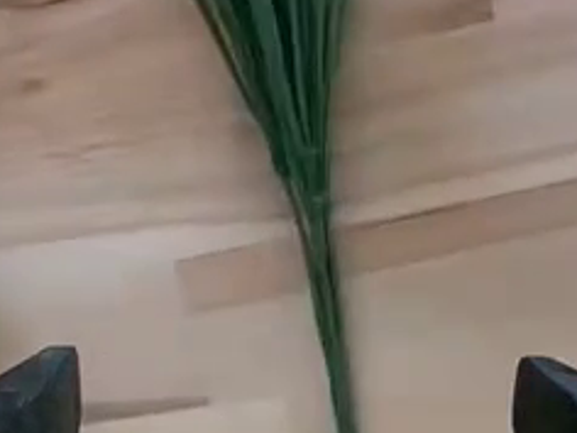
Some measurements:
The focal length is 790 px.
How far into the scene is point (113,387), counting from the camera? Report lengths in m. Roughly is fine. ~0.23 metres
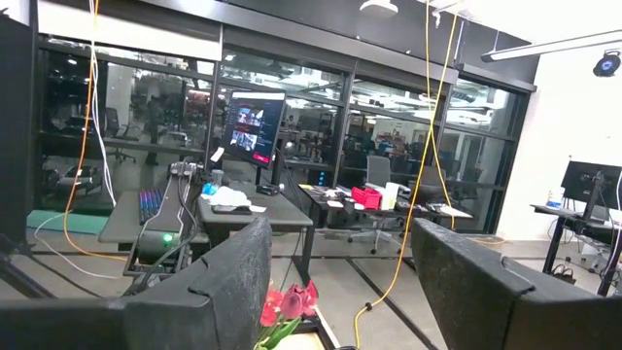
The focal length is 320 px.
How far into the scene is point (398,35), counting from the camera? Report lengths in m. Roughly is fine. ~3.57 metres
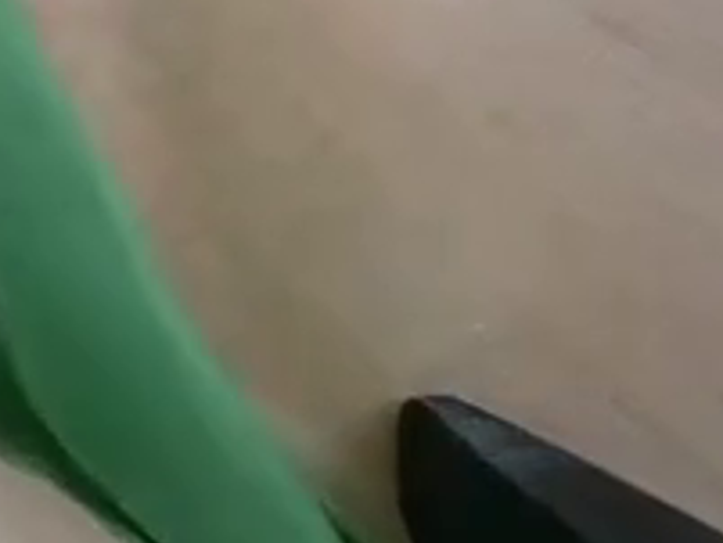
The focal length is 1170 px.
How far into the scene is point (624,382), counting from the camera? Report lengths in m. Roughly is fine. ~0.09 metres
